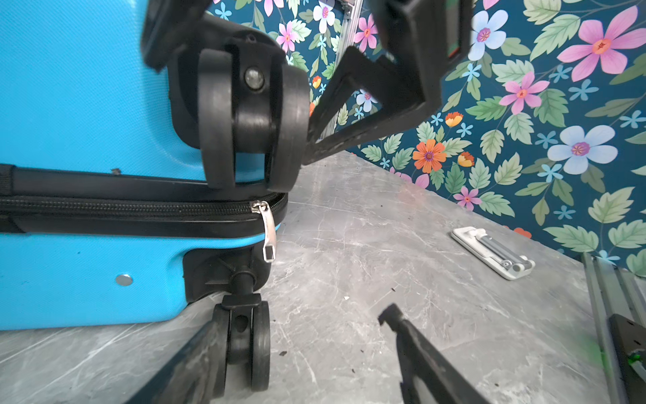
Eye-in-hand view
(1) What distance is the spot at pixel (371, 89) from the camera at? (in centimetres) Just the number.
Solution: 11.4
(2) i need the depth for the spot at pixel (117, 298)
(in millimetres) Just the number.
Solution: 165
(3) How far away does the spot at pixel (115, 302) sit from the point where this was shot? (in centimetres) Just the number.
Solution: 16.7
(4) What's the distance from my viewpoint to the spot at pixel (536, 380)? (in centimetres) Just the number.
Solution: 22.1
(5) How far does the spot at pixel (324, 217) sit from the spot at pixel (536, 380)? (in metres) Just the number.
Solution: 0.300
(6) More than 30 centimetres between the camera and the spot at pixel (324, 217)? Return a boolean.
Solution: true
